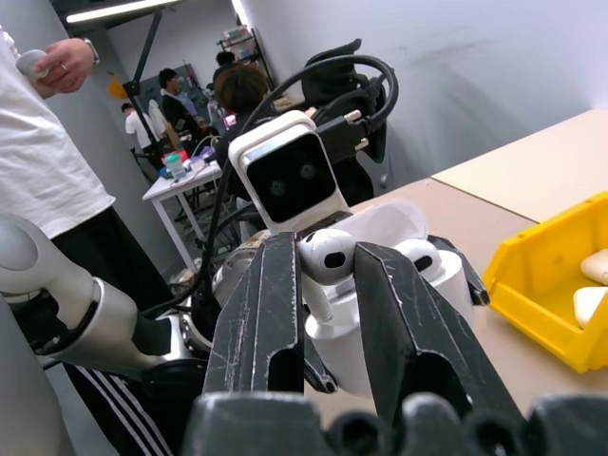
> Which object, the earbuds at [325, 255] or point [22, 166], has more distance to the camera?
Point [22, 166].
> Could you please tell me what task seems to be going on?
Handling a white earbud
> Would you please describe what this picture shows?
A robot's dark gripper holds a white earbud above a table with a yellow bin, while another robot arm and several people are visible in the room.
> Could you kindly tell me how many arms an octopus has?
An octopus has eight arms.
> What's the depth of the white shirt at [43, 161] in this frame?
About 830 millimeters.
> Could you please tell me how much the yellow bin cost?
I'm afraid I can't tell the bin's price from a photo.
